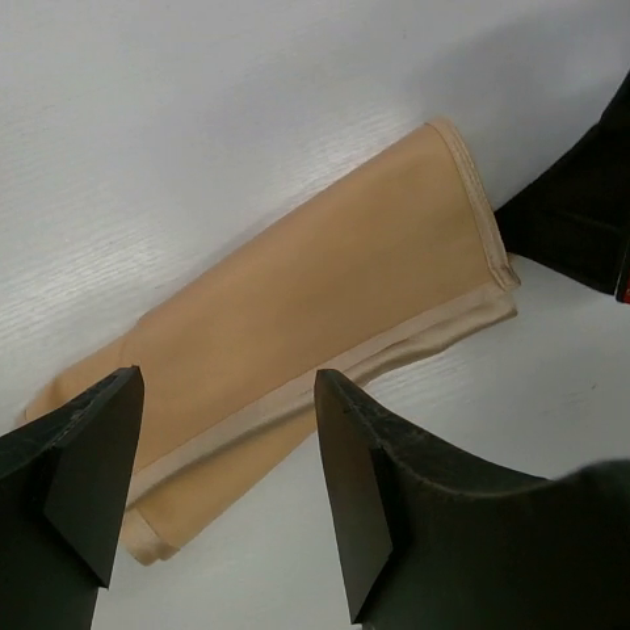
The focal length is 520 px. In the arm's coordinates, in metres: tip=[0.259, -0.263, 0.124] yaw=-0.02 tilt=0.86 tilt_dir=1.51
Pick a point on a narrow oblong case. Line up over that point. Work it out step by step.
Narrow oblong case: at (323, 302)
Where the gripper would land: (226, 351)
Error right in the image ≈ 0.046 m
Error up in the image ≈ 0.023 m
Image right, in the arm's axes = (cos(yaw), sin(yaw)) = (cos(-0.02), sin(-0.02)) = (1.000, -0.020)
Image up, in the arm's axes = (-sin(yaw), cos(yaw)) = (0.020, 1.000)
Move = error right × image right + error up × image up = 0.046 × (1.000, -0.020) + 0.023 × (0.020, 1.000) = (0.046, 0.022) m
Goal = tip + move = (0.259, -0.263) + (0.046, 0.022) = (0.305, -0.241) m
Distance to move = √(0.046² + 0.022²) = 0.051 m
Lined up already (within 0.02 m)? 0.051 ≥ 0.02, so no
